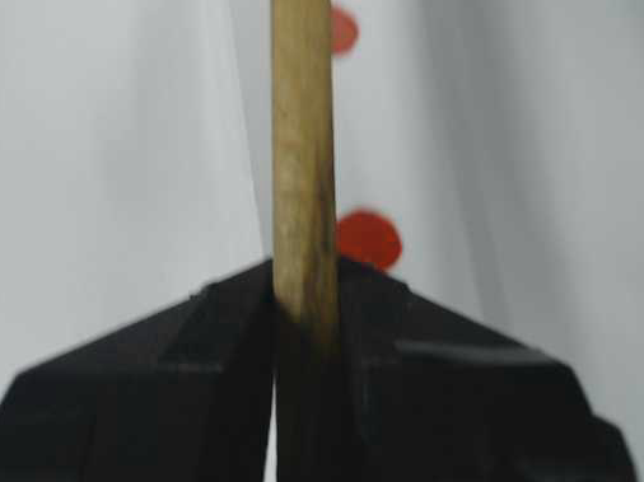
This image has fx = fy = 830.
Question: Need to know if the spot at pixel (149,307) is further from the camera than the spot at pixel (321,369). Yes or no?
Answer: Yes

Question: Give me the range from the camera to the handle at (302,108). [millimetres] No need to be exact.
Answer: Around 137 millimetres.

Question: What's the distance from my viewpoint to the spot at pixel (0,96), in millimetres? No need to be exact.
Answer: 247 millimetres or so.

